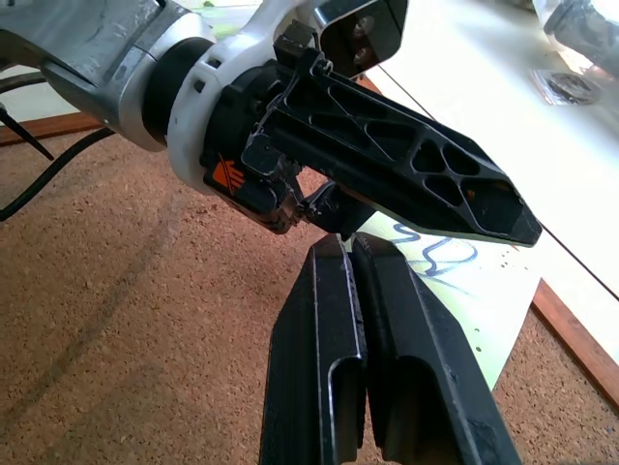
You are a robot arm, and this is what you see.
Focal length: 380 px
The range from the camera to the spot at pixel (158, 350) is 182 millimeters.
The spot at pixel (409, 68) and the spot at pixel (160, 86) are 299 millimeters apart.
The spot at pixel (160, 86) has a depth from the camera of 131 millimeters.
The segment joining the spot at pixel (65, 134) and the spot at pixel (376, 313) has a length of 275 millimeters.
Seen from the camera, the spot at pixel (409, 68) lies at a depth of 365 millimeters.
From the look of it, the spot at pixel (545, 444) is 174 millimeters from the camera.
